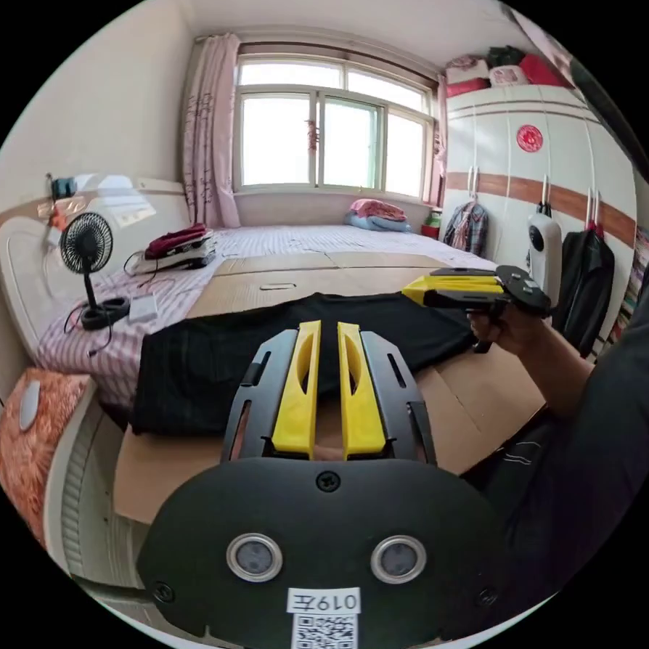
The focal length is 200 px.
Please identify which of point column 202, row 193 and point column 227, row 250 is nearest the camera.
Point column 227, row 250.
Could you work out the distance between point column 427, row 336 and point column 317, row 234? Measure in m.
2.39 meters.
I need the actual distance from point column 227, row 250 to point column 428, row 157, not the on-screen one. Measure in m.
5.18 meters.
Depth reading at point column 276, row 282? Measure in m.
0.99 meters.
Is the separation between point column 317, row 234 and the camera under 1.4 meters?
Nope.
